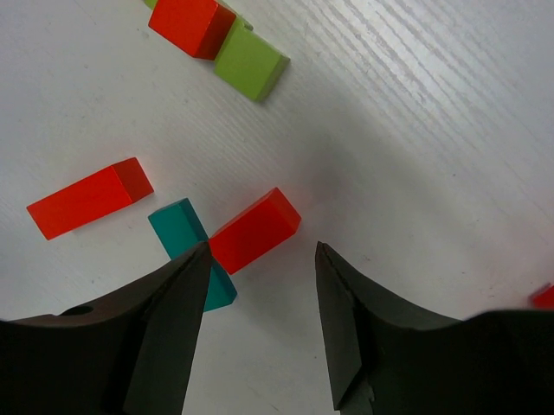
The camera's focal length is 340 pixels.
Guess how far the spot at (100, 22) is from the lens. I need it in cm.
The spot at (100, 22) appears at a camera distance of 18.9 centimeters.

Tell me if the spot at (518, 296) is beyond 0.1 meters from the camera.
Yep.

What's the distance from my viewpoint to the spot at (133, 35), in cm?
The distance from the camera to the spot at (133, 35) is 18.9 centimeters.

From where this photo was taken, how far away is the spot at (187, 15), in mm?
The spot at (187, 15) lies at roughly 145 millimeters from the camera.

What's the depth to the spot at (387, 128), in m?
The depth of the spot at (387, 128) is 0.179 meters.

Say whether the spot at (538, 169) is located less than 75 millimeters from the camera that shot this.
Nope.

